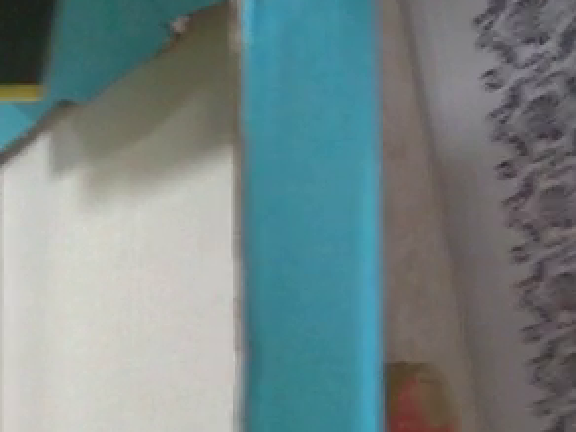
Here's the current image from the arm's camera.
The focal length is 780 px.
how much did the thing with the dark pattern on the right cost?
i can't tell its price from a photo.
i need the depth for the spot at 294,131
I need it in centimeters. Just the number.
9.4
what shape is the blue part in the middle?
it's a long, straight-sided strip.
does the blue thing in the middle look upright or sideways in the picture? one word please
upright
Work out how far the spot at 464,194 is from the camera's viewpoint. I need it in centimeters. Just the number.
53.9
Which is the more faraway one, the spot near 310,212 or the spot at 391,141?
spot at 391,141
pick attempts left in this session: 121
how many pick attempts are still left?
121 pick attempts
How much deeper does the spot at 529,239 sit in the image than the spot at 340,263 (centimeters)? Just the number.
43.8
